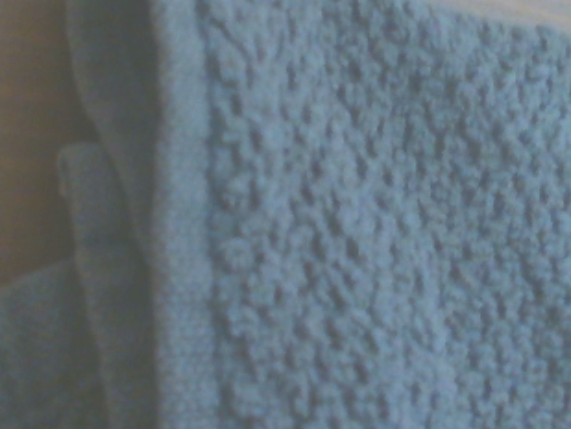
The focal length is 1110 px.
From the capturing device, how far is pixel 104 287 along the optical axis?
0.420ft

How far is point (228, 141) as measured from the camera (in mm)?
129

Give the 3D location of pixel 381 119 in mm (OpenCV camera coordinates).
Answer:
(13, -13, 152)

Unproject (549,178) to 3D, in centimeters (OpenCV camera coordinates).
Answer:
(3.9, -0.5, 17.0)

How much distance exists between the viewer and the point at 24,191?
0.139 meters

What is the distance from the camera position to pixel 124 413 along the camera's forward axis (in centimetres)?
12.4

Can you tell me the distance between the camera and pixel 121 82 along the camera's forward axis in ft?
0.447

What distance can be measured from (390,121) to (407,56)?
0.010 meters

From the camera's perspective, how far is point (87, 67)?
13.7 cm

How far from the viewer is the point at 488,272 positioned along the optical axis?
16.0 cm

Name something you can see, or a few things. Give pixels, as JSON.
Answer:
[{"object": "towel", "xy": [451, 309]}]

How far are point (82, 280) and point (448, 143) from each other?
0.188ft

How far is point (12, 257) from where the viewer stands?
0.136 m

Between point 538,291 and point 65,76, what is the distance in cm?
7.4
